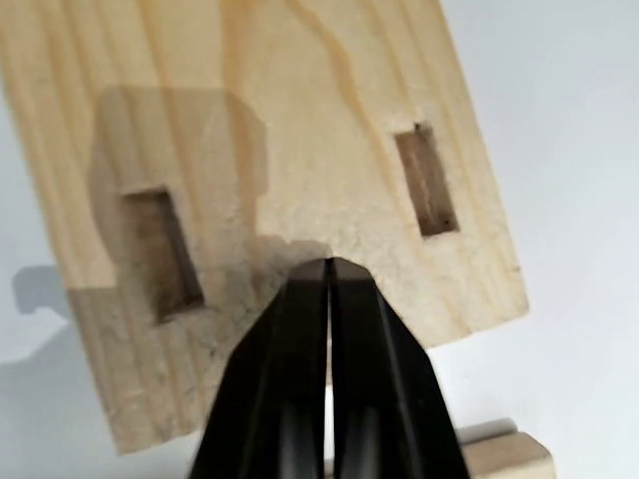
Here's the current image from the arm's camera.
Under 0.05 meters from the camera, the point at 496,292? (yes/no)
No
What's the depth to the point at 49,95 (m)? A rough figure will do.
0.08 meters
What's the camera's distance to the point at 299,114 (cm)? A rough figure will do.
10 centimeters
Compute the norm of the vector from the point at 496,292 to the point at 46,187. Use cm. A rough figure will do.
13 centimeters
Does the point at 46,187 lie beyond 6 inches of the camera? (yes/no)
No
